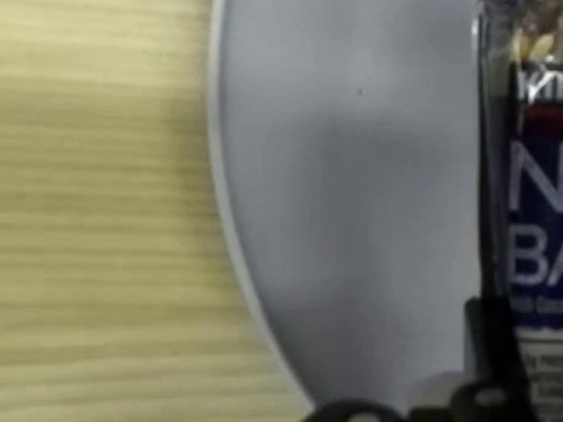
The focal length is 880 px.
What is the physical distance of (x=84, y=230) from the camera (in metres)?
0.217

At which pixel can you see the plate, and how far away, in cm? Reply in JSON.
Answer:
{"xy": [333, 200], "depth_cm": 21.6}

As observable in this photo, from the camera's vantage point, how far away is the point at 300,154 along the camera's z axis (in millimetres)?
213

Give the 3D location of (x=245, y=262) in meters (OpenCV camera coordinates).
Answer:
(-0.008, 0.012, 0.211)

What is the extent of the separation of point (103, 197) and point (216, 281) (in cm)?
3.3

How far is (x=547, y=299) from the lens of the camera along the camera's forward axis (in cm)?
14.1

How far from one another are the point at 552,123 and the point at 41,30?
0.404 feet

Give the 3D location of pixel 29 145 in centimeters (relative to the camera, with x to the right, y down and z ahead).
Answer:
(-5.7, -1.5, 21.3)

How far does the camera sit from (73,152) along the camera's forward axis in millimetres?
214

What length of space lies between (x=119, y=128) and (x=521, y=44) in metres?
0.108

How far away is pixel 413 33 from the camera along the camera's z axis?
0.210 m

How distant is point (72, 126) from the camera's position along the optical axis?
0.213 m

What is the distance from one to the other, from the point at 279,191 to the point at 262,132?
1.5 cm

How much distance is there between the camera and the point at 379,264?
0.220 metres

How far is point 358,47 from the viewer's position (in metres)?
0.210
